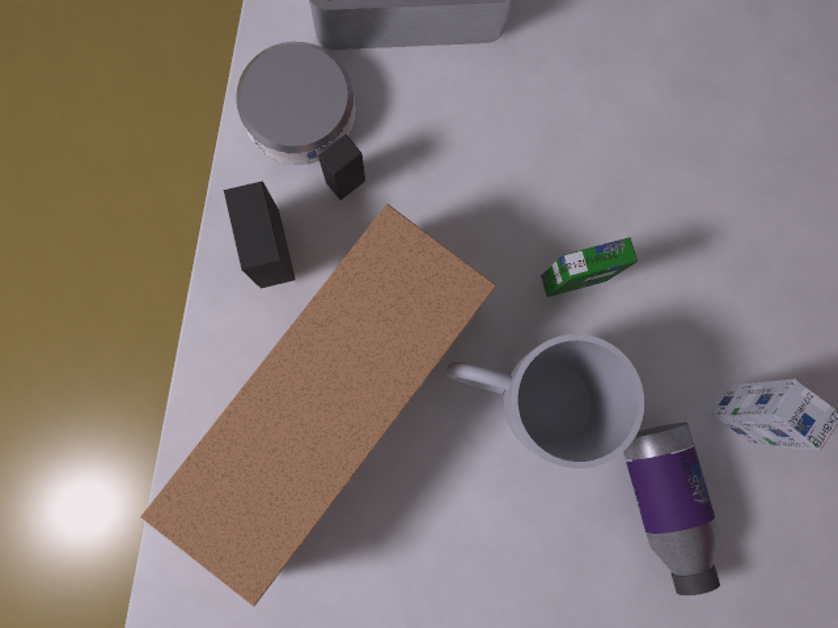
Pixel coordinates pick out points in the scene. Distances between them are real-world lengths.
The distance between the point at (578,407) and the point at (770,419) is 5 in.
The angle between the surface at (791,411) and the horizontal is 0 deg.
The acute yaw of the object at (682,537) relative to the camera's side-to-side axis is 76 deg.
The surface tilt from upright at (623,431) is 3 deg.
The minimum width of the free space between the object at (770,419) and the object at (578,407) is 3 in.
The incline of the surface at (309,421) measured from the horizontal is 0 deg.
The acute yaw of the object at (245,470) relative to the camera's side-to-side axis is 53 deg.
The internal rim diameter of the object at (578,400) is 3 in.
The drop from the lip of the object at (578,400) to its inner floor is 4 in.
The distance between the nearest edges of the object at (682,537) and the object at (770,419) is 1 in.
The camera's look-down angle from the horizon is 83 deg.
